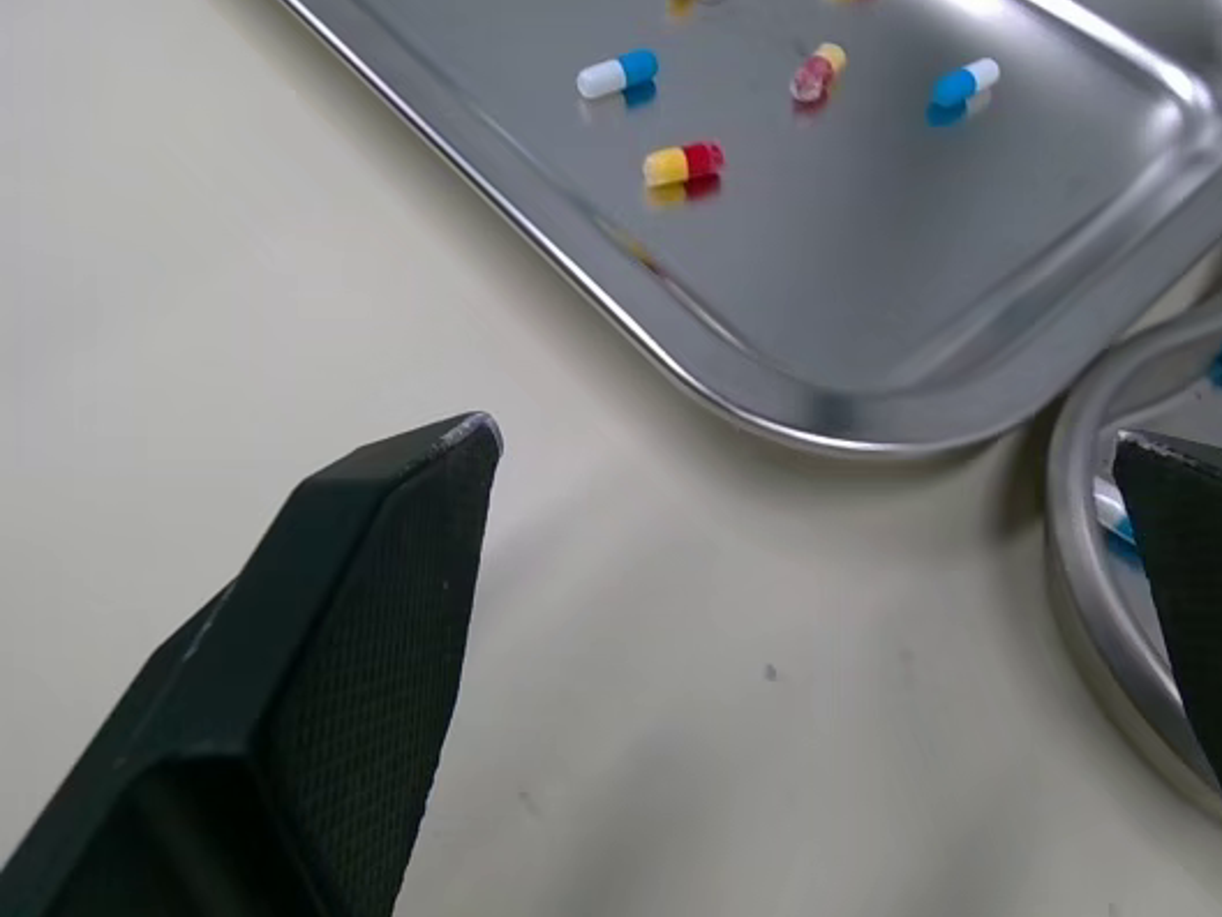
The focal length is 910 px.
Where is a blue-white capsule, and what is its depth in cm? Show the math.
Position in the image: (634, 68)
Opposite edges: (579, 86), (656, 61)
Size in pixels = √((656 - 579)² + (86 - 61)²) = 81 px
Actual size ≈ 2.1 cm
Distance from the camera = focal length × actual size / size in pixels = 910 × 2.1 / 81 = 23.6 cm
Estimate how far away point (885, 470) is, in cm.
17.0
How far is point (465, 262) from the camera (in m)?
0.187
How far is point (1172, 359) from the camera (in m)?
0.173
